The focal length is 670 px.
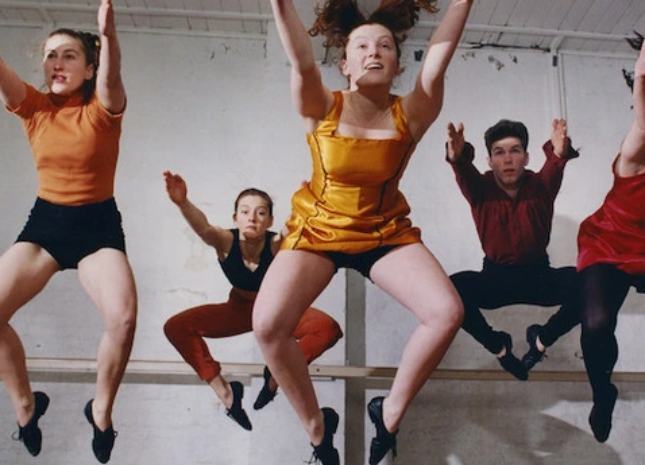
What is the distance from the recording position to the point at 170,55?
277cm

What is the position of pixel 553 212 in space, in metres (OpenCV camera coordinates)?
(0.93, -0.08, 2.65)

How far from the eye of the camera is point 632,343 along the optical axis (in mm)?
2718

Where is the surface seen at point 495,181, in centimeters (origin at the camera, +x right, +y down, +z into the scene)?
(70, -21, 266)

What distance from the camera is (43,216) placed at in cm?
238

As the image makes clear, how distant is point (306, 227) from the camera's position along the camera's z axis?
221 cm

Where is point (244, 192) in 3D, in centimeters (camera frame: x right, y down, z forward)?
(-30, -16, 262)

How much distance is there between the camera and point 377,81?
85.9 inches

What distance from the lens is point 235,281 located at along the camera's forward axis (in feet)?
8.49

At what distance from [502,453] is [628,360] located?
2.14 feet

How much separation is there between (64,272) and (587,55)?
7.58 feet

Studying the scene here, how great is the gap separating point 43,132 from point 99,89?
0.26 meters

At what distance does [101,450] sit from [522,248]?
1744 mm

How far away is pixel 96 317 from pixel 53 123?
30.0 inches

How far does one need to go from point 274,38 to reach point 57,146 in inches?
37.8

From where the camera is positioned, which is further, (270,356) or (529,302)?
(529,302)

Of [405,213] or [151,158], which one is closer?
[405,213]

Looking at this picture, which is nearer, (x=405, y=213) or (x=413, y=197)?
(x=405, y=213)

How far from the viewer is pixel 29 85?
2452mm

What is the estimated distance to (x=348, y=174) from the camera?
86.4 inches

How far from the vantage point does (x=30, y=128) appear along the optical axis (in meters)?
2.44
